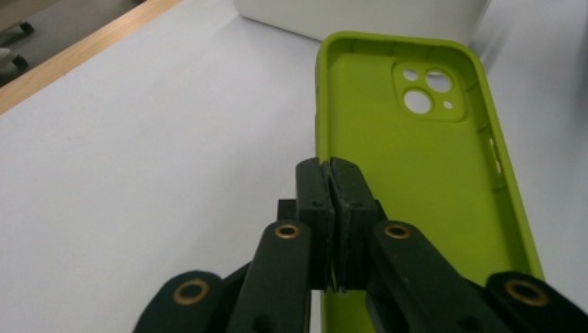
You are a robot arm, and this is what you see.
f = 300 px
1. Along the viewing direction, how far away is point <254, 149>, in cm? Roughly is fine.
Point <254, 149> sits about 26 cm away.
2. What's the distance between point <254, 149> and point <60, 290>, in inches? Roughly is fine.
It's about 7 in.
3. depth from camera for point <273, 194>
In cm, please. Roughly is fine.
Close to 23 cm.
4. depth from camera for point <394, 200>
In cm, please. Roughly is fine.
It's 10 cm away.
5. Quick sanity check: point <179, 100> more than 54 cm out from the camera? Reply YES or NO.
NO
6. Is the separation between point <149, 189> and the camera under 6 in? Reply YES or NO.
NO
